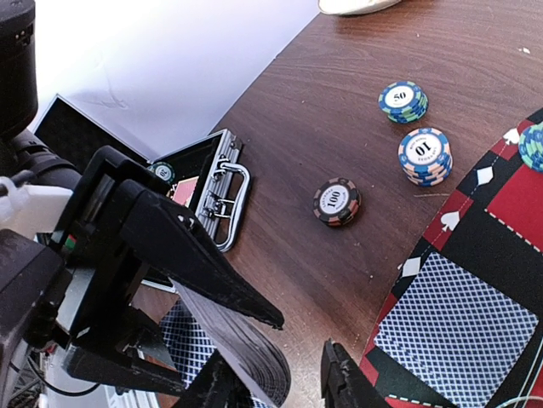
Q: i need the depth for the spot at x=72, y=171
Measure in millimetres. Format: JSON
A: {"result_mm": 124}
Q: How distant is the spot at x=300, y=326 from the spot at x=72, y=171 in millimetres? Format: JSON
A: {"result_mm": 187}
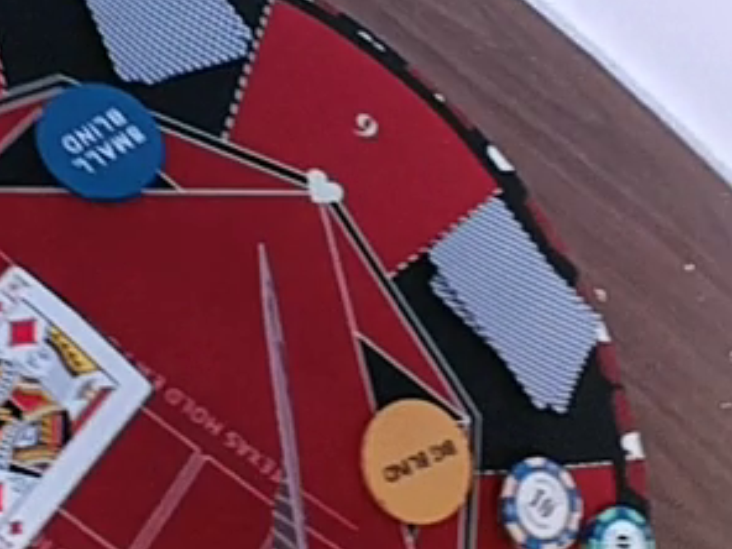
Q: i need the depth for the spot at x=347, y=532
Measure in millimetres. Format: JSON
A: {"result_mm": 291}
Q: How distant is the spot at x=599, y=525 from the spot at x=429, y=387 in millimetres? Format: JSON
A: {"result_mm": 100}
